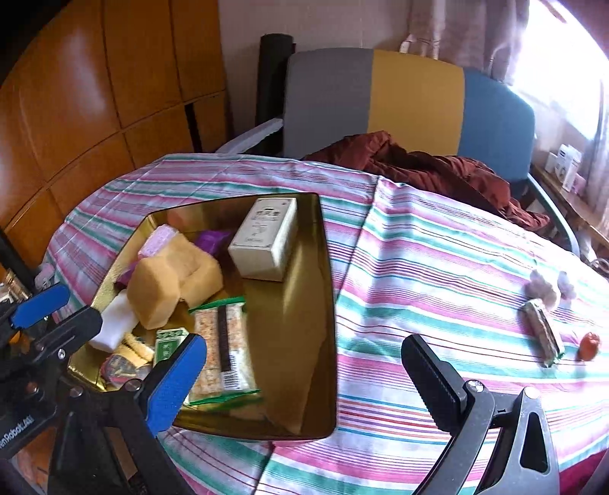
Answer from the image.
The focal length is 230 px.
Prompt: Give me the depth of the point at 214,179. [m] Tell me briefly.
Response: Roughly 0.471 metres.

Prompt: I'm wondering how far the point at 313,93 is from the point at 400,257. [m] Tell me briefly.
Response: 0.881 metres or so.

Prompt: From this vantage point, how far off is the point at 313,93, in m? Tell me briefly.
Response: Somewhere near 0.790 metres.

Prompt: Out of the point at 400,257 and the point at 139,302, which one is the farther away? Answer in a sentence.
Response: The point at 400,257 is further away.

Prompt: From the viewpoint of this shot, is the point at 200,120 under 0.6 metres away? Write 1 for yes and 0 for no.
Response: 0

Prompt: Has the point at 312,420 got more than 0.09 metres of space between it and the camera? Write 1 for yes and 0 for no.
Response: 1

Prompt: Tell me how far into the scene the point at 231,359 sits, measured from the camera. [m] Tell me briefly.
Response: Looks like 0.177 metres.

